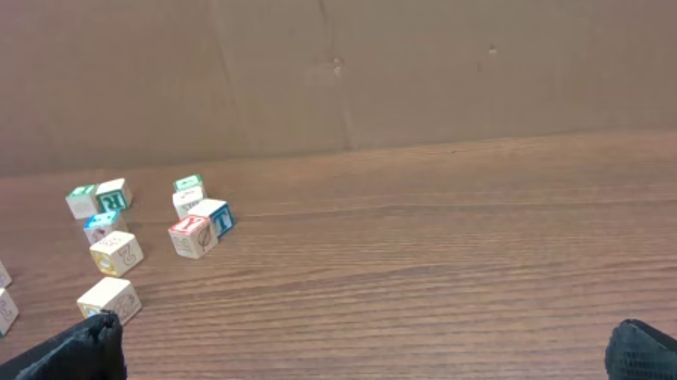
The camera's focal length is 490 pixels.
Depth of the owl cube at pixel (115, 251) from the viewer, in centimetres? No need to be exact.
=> 45 centimeters
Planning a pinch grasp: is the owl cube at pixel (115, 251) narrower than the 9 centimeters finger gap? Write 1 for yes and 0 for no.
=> 1
